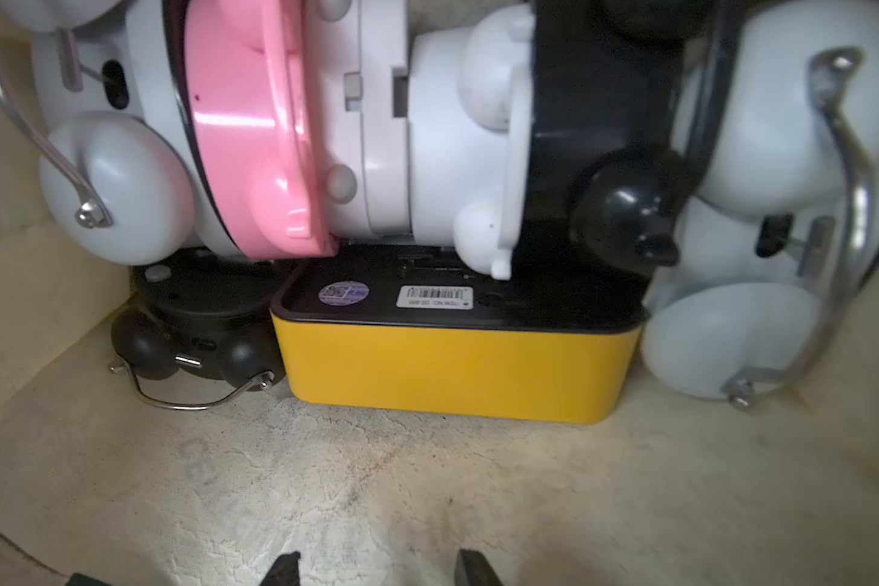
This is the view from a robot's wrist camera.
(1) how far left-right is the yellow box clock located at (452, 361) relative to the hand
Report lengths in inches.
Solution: Right: 0.9in.
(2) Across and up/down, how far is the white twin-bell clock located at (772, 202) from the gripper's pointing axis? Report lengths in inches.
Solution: Right: 3.4in, up: 2.8in.
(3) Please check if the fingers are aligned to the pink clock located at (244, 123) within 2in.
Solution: Nope.
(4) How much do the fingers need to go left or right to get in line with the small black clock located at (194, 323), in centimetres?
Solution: Left: 7.6cm.
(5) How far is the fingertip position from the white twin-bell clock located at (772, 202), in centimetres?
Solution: ~11.6cm.
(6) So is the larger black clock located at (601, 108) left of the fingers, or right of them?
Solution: Right.
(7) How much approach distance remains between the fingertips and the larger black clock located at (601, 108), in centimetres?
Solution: ~4.3cm.
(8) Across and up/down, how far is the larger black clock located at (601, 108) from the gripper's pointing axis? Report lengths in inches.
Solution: Right: 1.9in, up: 3.5in.
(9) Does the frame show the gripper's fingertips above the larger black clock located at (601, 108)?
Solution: Nope.
